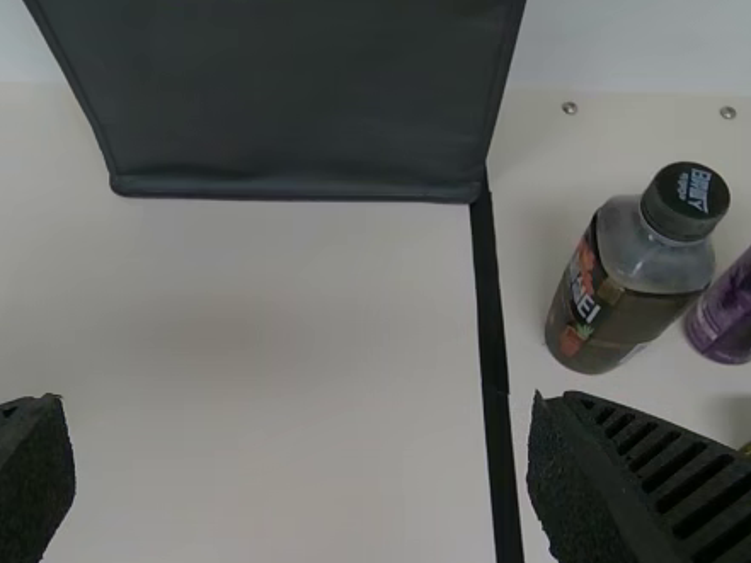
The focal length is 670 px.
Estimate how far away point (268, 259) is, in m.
0.521
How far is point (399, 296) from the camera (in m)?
0.508
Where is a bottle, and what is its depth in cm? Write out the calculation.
Location: (641, 264)
Edges: (582, 236), (694, 299)
Span in the image = sqrt((694 - 582)^2 + (299 - 236)^2) = 129 px
Actual span ≈ 7.2 cm
Depth = focal length * actual span / span in the image = 670 * 7.2 / 129 = 37.4 cm
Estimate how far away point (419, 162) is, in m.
0.514
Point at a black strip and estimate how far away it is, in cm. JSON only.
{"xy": [486, 259], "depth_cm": 52.4}
